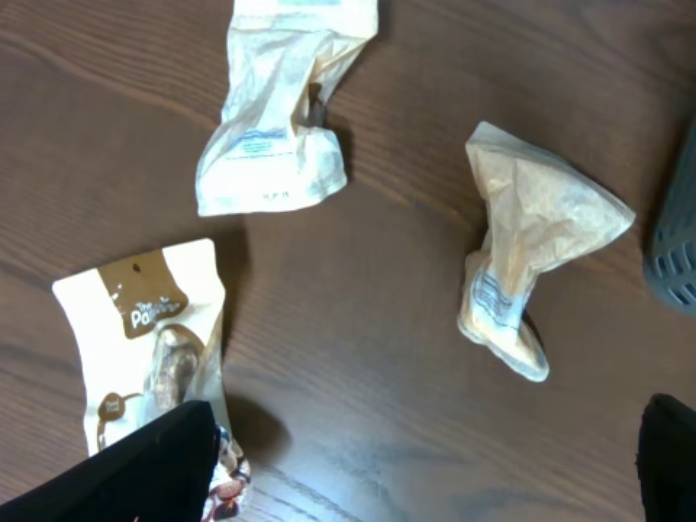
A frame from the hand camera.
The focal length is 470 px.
Input: Please find the distance between the cream packet at 557,216 and the gripper's fingertips. In inches, please.
Output: 13
Input: What is the lateral distance, with direction, from the gripper tips to the tan packet at 141,303 in inches?
Output: left by 8
Input: How far past the fingertips, in the pointing direction, is the tan packet at 141,303 in inches?
Output: 10
